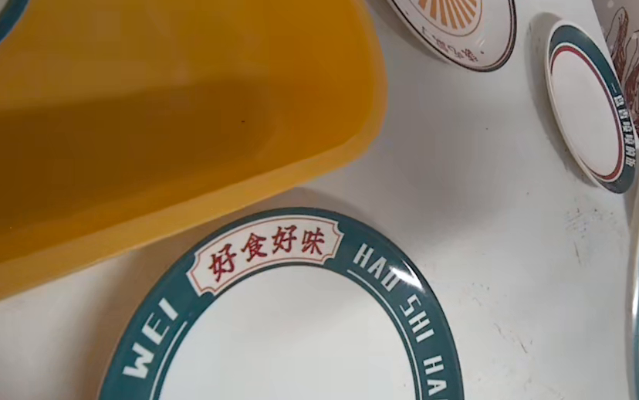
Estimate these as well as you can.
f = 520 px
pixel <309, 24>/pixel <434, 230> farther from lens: pixel <434, 230>
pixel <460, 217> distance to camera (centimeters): 35.5
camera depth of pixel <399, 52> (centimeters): 36.5
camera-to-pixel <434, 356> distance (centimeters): 29.0
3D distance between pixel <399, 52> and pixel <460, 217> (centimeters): 11.5
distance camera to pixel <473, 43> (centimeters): 41.2
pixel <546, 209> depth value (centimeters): 42.3
